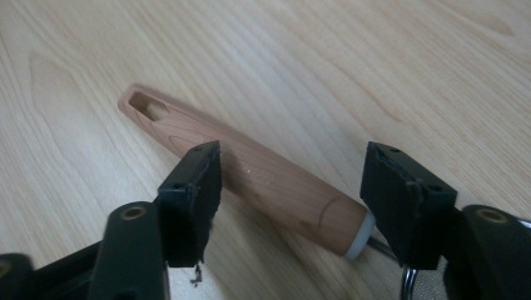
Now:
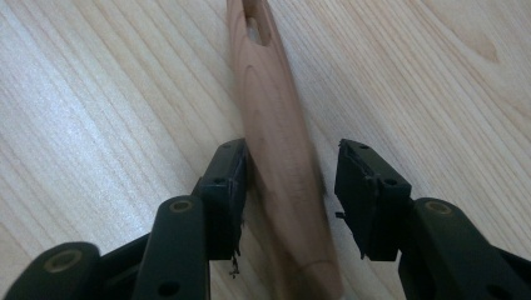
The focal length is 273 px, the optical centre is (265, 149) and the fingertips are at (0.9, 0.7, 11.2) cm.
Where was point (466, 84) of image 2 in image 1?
[488, 53]
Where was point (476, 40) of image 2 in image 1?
[489, 20]
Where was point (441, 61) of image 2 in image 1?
[461, 38]
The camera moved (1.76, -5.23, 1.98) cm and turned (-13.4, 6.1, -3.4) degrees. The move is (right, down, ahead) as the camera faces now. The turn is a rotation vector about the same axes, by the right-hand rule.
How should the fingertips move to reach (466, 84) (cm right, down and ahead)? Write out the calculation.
Match in image 1: (488, 53)
Lens distortion: small
Corrected for the turn = (488, 53) rotated by (13.4, -6.1, 3.4) degrees = (471, -1)
Disparity in y = -1 - 84 = -85 px
Pixels from centre = -1 - 149 = -150 px
Depth = (focal length * move down - pixels from centre * move ahead) / disparity = (273 * (-5.23) - (-150) * 1.98) / (-85) = (-1427.79 - (-297)) / (-85) = -1130.79 / (-85) = 13.3 cm
Right of the camera = (x - centre x) * depth / focal length = (466 - 265) * 13.3 / 273 = 9.8 cm
Down from the camera = (y - centre y) * depth / focal length = (84 - 149) * 13.3 / 273 = -3.2 cm
From the fingertips = (right, down, depth) - fingertips = (9.8, -3.2, 13.3) - (0.9, 0.7, 11.2) = (8.9, -3.9, 2.1) cm
If I closed now, would that point be between the fingertips? no
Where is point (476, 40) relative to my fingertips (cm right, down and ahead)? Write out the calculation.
Match in image 1: (489, 20)
Lens distortion: small
Corrected for the turn = (489, 20) rotated by (13.4, -6.1, 3.4) degrees = (480, -39)
Disparity in y = -39 - 40 = -79 px
Pixels from centre = -39 - 149 = -188 px
Depth = (focal length * move down - pixels from centre * move ahead) / disparity = (273 * (-5.23) - (-188) * 1.98) / (-79) = (-1427.79 - (-372.24)) / (-79) = -1055.55 / (-79) = 13.4 cm
Right of the camera ≈ 10.5 cm
Down from the camera ≈ -5.4 cm
From the fingertips = (right, down, depth) - fingertips = (10.5, -5.4, 13.4) - (0.9, 0.7, 11.2) = (9.6, -6.1, 2.2) cm
If I closed now, would that point be between the fingertips? no
